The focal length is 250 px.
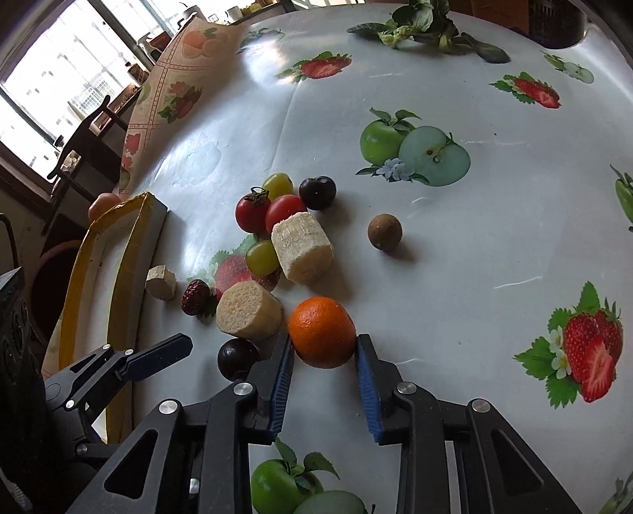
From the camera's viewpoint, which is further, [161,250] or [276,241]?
[161,250]

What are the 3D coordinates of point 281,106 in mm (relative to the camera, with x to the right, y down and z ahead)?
(-40, -169, 246)

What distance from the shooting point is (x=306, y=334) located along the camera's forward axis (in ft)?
0.344

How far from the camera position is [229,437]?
0.165ft

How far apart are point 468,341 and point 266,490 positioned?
15.2 centimetres

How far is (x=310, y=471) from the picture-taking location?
0.107m

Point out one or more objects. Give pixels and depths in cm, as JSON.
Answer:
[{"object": "fruit-print tablecloth", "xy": [480, 247], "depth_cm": 13.4}, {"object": "orange", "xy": [322, 332], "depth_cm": 10.4}]

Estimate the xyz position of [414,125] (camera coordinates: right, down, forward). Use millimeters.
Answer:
(82, -114, 184)

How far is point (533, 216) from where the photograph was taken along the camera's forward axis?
4.92 inches

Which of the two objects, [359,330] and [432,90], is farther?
[432,90]

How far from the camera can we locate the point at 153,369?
132mm

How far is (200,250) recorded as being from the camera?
8.70 inches

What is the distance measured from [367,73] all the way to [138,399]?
412 mm

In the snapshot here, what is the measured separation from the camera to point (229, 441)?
0.159 feet

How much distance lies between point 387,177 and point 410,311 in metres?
0.101

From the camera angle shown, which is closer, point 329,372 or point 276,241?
point 329,372

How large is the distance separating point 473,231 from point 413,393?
117 mm

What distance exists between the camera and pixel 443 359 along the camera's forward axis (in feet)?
0.378
